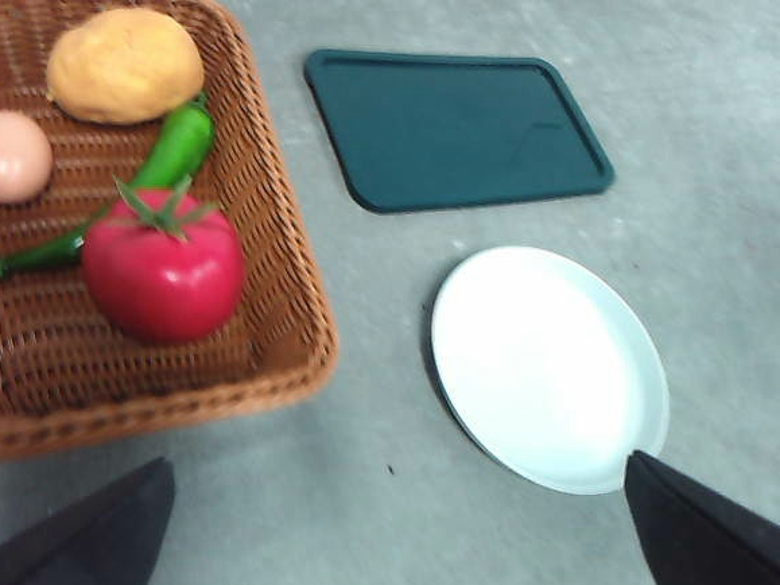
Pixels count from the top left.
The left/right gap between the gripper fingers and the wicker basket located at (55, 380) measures 0.183 metres to the left.
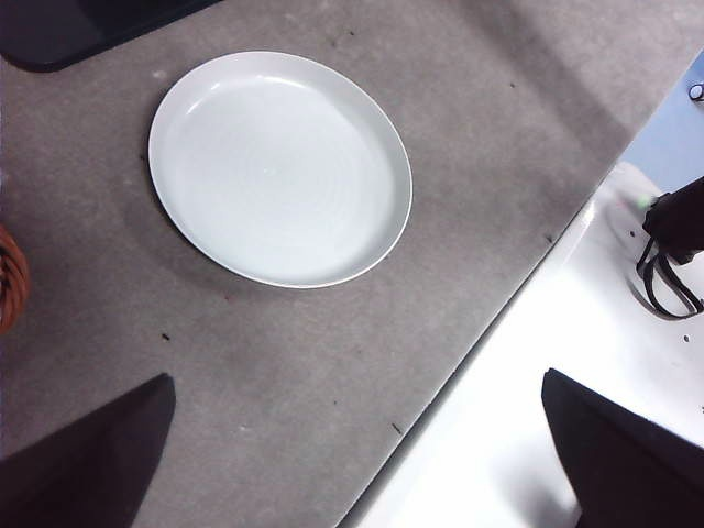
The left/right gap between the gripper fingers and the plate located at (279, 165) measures 0.060 metres to the left.
